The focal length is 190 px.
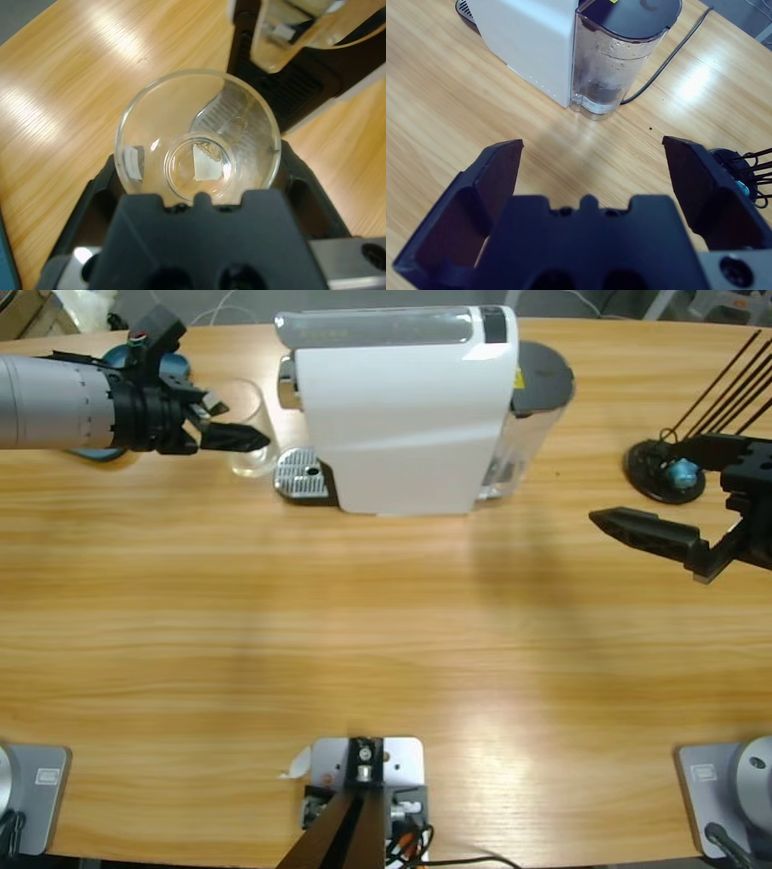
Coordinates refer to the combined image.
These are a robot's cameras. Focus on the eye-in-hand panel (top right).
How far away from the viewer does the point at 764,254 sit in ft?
0.143

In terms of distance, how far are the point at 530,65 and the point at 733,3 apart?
7.460ft

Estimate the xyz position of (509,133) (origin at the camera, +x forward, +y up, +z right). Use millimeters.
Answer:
(301, 17, -106)

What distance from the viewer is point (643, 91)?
1.142 feet

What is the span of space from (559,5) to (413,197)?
0.963ft

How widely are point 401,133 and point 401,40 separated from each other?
174 mm

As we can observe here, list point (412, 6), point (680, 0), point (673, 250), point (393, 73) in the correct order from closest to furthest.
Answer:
point (673, 250) → point (680, 0) → point (393, 73) → point (412, 6)

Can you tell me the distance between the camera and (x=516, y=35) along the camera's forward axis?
0.239 metres

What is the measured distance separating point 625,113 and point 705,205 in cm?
26.9

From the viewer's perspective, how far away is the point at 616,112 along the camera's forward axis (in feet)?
1.082

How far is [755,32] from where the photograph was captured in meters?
1.540

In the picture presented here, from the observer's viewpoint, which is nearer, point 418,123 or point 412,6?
point 418,123

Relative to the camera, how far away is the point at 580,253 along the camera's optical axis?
0.145 feet

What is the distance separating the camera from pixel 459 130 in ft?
0.968

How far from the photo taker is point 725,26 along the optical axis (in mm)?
422

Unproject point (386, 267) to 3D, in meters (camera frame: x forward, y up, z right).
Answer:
(0.234, -0.152, -0.241)

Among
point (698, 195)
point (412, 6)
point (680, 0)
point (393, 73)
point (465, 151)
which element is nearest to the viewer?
point (698, 195)

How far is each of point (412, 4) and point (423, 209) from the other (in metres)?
0.375

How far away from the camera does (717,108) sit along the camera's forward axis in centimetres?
35.2

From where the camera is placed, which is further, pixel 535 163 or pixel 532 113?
pixel 532 113

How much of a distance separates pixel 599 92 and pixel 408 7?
1.322 feet

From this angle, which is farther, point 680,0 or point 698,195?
point 680,0

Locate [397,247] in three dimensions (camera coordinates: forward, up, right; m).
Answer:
(0.242, -0.130, -0.230)
